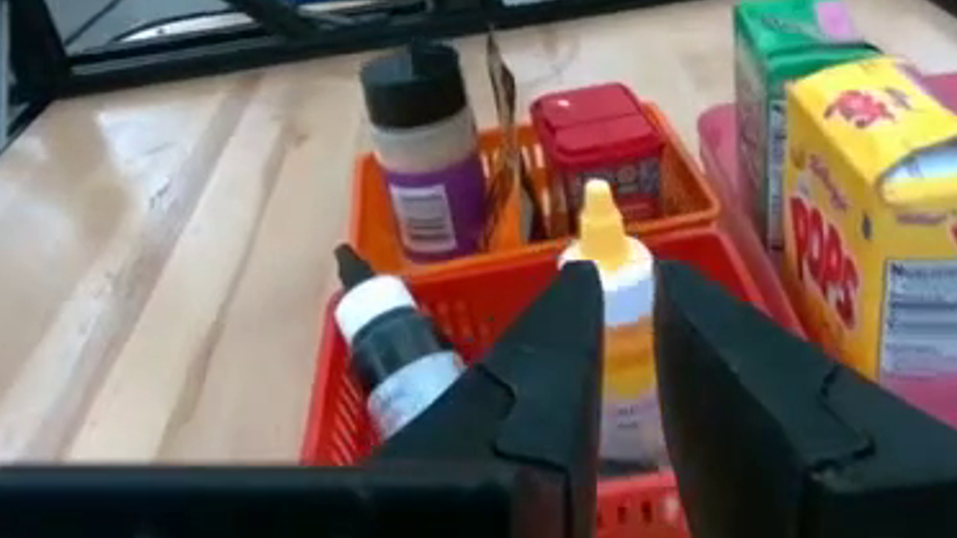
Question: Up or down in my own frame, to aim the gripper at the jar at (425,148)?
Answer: Down

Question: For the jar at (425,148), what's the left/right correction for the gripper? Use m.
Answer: Left 0.060 m

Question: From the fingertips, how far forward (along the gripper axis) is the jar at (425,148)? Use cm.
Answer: 23.9 cm

